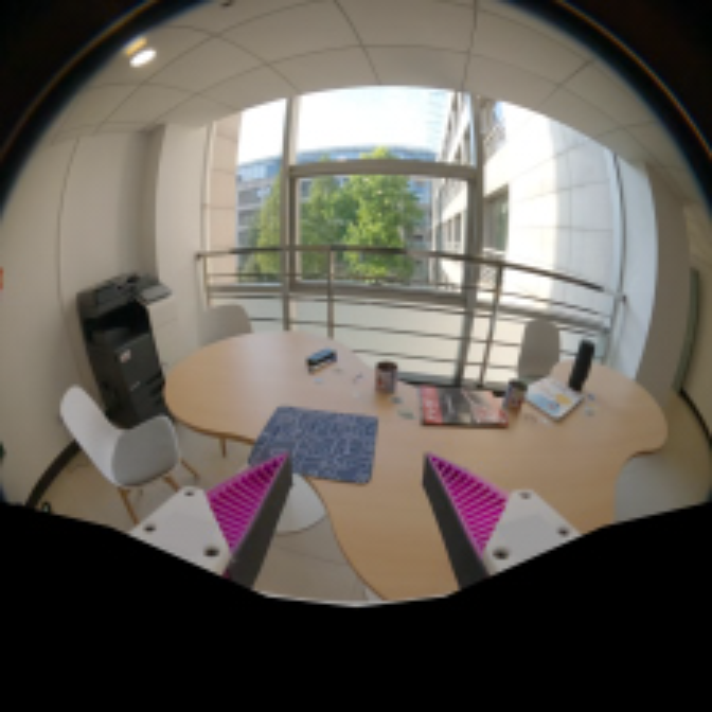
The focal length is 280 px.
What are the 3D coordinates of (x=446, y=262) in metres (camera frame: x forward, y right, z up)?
(2.002, 0.699, 0.721)

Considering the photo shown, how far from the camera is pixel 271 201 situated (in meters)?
2.176

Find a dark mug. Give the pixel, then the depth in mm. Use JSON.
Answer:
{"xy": [386, 376], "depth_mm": 881}

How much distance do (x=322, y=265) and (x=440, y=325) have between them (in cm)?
108.6

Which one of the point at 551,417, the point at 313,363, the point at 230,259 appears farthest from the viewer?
the point at 230,259

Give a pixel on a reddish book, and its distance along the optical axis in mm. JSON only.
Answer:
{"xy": [462, 405], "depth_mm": 825}

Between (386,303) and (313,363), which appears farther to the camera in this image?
(386,303)

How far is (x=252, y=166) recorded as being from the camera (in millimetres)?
2078

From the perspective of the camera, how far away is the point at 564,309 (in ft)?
6.196

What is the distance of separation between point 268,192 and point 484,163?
6.159ft

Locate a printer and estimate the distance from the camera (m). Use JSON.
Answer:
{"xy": [125, 338], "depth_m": 1.327}

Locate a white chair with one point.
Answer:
(122,446)

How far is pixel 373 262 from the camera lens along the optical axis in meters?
2.103

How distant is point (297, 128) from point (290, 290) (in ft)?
5.055

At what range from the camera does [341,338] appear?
2376 millimetres

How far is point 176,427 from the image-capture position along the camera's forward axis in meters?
1.737

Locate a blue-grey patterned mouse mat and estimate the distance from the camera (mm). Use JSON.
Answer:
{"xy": [313, 443], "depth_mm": 674}

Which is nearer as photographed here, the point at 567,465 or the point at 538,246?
the point at 567,465

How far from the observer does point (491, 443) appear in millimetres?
666

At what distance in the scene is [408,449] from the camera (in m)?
0.660

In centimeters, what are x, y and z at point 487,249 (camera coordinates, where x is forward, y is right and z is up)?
(194.2, 105.4, 84.7)

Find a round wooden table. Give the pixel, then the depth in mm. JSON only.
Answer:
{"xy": [383, 503], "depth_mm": 511}

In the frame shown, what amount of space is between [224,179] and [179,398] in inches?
97.53
